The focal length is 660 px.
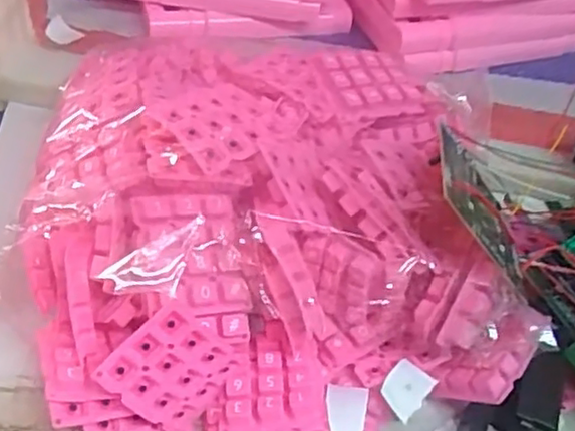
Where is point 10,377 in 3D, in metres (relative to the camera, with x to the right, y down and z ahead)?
(-0.141, 0.082, 0.321)

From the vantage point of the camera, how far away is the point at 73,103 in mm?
359

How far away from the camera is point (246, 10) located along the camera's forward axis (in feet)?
1.653

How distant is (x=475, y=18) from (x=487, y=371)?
0.283 m

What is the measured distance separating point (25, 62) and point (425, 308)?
1.028 feet

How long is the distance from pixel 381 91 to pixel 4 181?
0.795 feet

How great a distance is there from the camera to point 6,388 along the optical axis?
317mm

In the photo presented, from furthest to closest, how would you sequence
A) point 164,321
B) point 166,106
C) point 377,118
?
1. point 377,118
2. point 166,106
3. point 164,321

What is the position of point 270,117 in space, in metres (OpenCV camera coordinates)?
(-0.009, -0.050, 0.338)

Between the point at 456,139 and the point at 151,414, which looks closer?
the point at 151,414

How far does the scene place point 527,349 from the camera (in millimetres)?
332

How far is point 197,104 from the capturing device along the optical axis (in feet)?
1.089

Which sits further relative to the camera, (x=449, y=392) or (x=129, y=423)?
(x=449, y=392)

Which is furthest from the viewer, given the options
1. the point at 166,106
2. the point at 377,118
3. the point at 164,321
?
the point at 377,118

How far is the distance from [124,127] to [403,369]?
18.8 cm

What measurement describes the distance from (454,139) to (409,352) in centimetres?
11.4

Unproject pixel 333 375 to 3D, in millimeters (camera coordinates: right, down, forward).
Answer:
(24, 84, 346)

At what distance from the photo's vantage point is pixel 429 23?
50.1 cm

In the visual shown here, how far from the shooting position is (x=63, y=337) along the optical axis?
31.2 cm

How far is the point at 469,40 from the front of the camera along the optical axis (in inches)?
20.43

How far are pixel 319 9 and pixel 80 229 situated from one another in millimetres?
294

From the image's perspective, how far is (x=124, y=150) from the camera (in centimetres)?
31.9

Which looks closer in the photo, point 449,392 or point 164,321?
point 164,321
